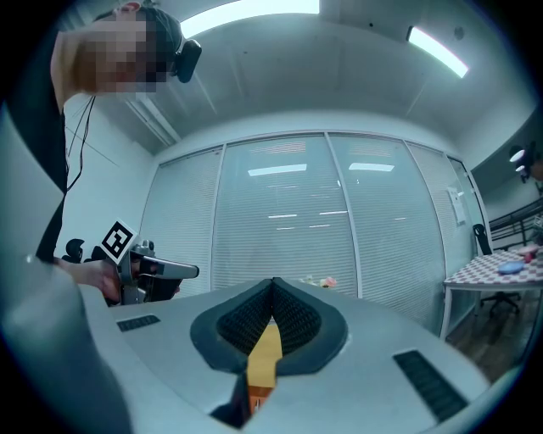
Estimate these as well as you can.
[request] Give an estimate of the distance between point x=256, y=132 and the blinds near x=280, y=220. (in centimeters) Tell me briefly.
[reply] The vector from point x=256, y=132 to the blinds near x=280, y=220 has a length of 103.1 centimeters.
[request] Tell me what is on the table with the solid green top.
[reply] The tabletop is checkered, not solid green; a blue item and a red item are on it.
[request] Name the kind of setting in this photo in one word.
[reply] Office
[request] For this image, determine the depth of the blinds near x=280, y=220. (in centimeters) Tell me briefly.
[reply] From the lens, the blinds near x=280, y=220 is about 95.3 centimeters away.
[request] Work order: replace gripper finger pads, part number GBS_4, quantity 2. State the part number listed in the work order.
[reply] GBS_4
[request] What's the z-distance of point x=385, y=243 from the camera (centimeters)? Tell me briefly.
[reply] The distance from the camera to point x=385, y=243 is 77.2 centimeters.
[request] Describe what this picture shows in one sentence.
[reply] A fisheye view from a gripper in a room with glass partitions shows dark gripper fingers in front, a person at left holding another device with a square black-and-white marker, and a table with a checkered top at right.
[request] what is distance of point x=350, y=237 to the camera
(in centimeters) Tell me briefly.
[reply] The distance from the camera to point x=350, y=237 is 83.6 centimeters.
